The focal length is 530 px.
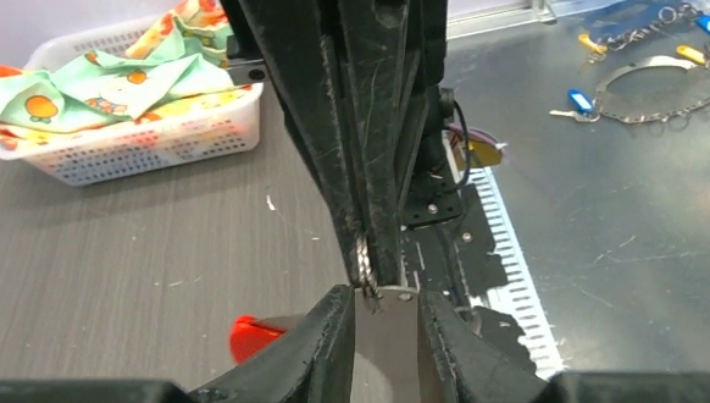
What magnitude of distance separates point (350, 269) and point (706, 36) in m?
0.813

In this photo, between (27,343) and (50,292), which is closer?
(27,343)

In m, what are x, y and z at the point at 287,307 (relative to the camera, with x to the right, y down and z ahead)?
(-0.073, 0.116, 0.577)

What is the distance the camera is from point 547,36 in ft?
2.624

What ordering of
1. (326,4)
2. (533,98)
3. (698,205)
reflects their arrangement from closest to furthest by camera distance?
(326,4)
(698,205)
(533,98)

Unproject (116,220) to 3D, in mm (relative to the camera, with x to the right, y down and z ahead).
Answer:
(-311, 26, 713)

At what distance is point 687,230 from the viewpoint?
21.23 inches

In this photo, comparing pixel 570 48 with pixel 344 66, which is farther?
pixel 570 48

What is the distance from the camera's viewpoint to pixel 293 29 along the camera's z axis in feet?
0.440

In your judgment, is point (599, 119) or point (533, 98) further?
point (533, 98)

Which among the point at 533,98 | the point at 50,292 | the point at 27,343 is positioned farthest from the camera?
the point at 533,98

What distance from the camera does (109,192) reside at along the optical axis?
2.464 feet

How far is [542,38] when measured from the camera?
2.620 ft

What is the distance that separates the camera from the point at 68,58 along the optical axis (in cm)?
83.3

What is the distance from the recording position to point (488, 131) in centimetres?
69.2

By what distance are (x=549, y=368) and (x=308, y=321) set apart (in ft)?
1.414

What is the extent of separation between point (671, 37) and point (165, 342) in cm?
79.0

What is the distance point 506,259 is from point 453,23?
1.484ft

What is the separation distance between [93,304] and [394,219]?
58.9 centimetres

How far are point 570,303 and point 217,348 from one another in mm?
369

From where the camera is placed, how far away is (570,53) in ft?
2.506

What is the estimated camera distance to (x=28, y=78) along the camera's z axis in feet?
2.351

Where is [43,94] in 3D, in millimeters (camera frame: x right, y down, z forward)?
(-405, -138, 723)
